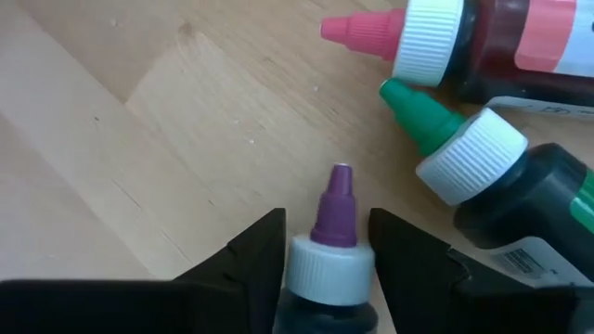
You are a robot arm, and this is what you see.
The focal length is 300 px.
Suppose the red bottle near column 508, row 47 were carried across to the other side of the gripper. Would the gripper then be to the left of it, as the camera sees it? no
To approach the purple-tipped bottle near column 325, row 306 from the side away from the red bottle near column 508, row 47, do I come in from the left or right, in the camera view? left
